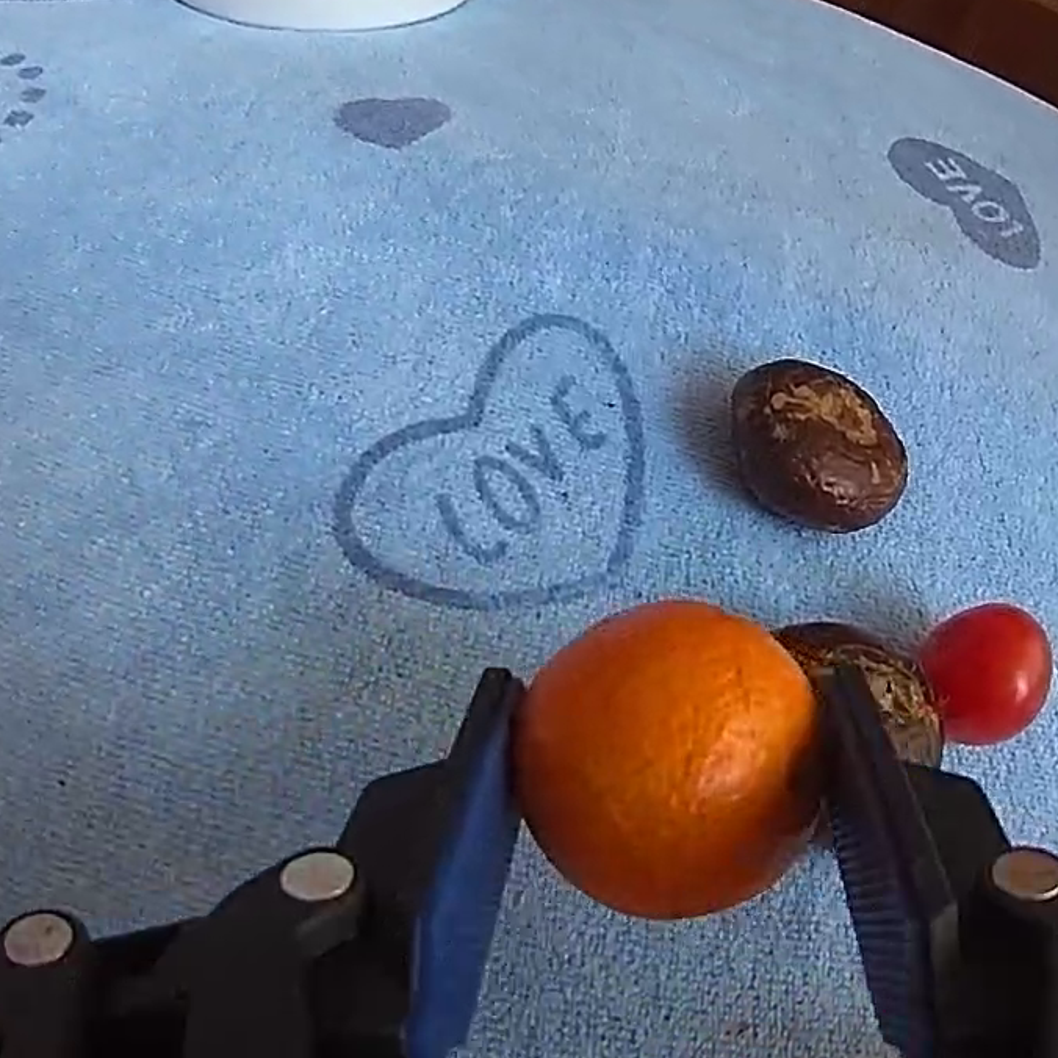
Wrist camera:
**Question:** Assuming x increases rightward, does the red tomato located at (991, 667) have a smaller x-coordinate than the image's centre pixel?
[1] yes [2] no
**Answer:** [2] no

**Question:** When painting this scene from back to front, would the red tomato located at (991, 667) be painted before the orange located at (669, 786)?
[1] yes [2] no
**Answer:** [1] yes

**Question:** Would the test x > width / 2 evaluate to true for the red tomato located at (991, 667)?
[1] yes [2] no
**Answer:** [1] yes

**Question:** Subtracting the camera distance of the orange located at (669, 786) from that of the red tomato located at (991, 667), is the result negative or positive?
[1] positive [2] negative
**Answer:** [1] positive

